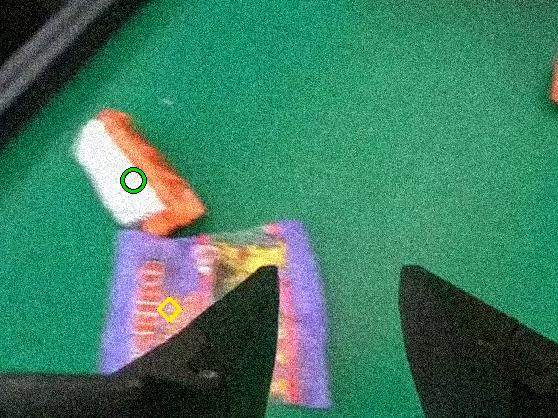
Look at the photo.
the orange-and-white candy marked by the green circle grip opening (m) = 0.03
